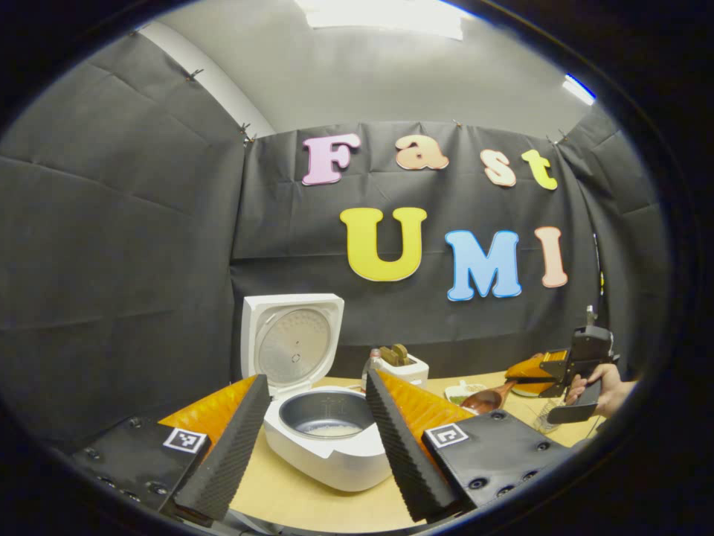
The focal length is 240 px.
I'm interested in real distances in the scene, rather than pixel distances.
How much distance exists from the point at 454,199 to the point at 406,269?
17.18 inches

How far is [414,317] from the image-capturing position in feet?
3.019

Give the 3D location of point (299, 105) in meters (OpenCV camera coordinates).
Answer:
(-0.619, -2.410, 2.338)

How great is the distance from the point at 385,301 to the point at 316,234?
43.1 cm

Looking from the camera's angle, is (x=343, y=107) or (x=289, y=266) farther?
(x=343, y=107)

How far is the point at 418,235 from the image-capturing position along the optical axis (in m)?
0.957

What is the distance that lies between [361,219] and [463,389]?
0.855m

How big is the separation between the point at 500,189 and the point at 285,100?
110.68 inches

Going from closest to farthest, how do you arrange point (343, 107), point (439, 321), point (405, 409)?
1. point (405, 409)
2. point (439, 321)
3. point (343, 107)

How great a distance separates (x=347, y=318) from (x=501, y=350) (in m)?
0.712

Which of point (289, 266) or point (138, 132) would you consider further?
point (289, 266)

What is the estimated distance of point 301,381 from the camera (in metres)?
0.531

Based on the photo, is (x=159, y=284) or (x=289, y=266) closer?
(x=159, y=284)

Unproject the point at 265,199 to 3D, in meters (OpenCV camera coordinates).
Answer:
(-0.434, -0.383, 1.054)

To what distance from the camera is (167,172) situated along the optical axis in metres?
0.583

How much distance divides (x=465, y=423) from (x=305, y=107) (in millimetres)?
3428

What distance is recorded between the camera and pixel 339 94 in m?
2.140

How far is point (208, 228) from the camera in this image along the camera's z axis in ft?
2.789

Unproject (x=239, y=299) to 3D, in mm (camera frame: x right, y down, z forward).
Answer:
(-529, 166, 978)

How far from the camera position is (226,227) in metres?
0.978

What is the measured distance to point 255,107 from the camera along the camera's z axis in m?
2.278

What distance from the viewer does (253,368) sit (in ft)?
1.333

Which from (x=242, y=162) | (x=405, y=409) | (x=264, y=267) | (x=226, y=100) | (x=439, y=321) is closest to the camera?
(x=405, y=409)
